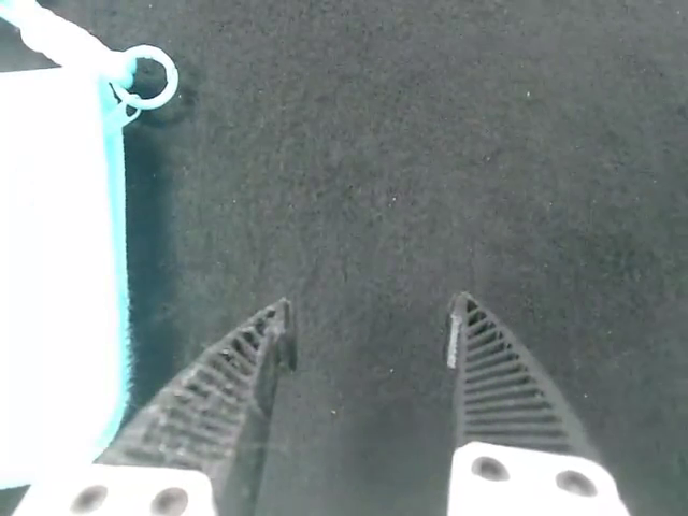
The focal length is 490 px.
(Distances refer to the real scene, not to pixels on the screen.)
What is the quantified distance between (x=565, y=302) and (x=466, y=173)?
0.198 feet

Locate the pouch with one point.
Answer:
(58, 269)

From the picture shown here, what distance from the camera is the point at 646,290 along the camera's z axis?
0.18 meters

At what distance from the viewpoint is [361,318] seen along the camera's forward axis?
172 millimetres

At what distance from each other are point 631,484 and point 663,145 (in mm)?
131

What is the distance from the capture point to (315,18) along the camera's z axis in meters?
0.21

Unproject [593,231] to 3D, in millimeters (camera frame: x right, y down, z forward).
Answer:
(98, -8, 187)

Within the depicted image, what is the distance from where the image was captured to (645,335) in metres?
0.18

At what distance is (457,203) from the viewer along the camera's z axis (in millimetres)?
187

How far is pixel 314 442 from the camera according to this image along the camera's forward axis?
0.16 metres

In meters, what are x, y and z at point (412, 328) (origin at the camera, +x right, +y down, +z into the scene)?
(0.027, 0.027, 0.172)

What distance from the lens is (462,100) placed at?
7.85 inches

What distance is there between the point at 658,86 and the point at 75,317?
9.61 inches

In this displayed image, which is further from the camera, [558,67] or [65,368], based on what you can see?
[558,67]

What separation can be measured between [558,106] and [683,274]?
3.17 inches

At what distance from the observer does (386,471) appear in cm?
15.8
